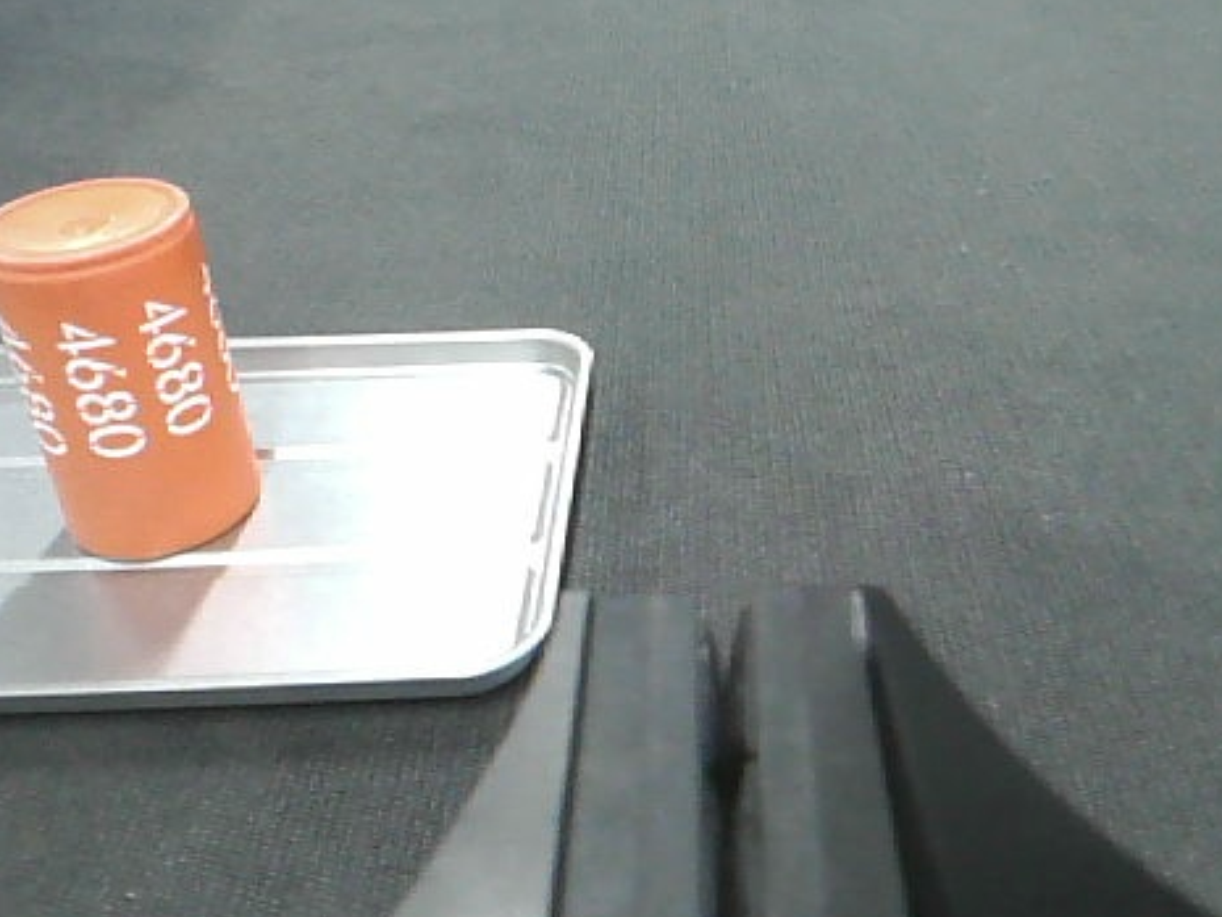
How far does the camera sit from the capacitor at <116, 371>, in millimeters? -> approx. 287 mm
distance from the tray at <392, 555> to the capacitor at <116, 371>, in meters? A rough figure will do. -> approx. 0.07 m
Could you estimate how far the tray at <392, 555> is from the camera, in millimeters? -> approx. 312 mm
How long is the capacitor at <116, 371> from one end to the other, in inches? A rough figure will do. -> approx. 4 in
